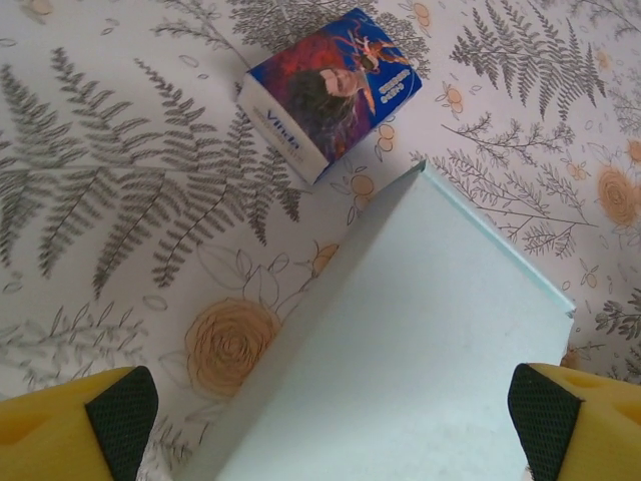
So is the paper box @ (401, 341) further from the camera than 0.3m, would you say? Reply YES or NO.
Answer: NO.
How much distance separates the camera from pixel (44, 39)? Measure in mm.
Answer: 156mm.
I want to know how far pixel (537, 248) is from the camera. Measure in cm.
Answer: 24.0cm.
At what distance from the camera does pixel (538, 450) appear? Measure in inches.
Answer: 3.2in.
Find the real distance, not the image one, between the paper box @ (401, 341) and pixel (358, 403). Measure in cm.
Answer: 2.6cm.
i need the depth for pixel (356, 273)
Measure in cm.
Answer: 13.7cm.
